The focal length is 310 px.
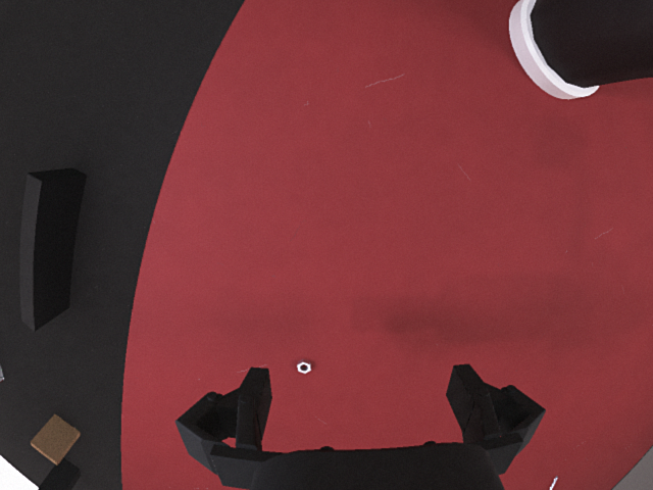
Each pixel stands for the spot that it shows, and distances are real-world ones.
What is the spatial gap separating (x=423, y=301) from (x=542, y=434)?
271 mm

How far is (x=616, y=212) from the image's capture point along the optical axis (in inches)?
7.90

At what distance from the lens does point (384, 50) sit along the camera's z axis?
6.94 inches

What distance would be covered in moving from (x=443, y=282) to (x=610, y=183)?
18.7 cm

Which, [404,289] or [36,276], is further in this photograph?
[36,276]

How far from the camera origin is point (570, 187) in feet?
0.65

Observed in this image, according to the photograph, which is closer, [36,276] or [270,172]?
[270,172]

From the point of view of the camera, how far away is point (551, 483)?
30.8cm

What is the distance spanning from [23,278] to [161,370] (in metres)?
1.25

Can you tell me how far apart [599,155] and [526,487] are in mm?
460

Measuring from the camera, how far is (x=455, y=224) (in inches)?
8.09

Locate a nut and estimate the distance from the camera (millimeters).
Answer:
(304, 369), 233 millimeters

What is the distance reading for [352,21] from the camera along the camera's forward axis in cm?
17.1

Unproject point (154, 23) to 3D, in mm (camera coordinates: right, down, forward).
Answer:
(-667, -856, 880)

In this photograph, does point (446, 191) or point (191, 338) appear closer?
point (446, 191)

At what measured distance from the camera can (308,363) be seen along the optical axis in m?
0.23

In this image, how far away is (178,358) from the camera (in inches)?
9.27

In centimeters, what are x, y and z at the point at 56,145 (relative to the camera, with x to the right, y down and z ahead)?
(-120.5, -44.4, 99.1)
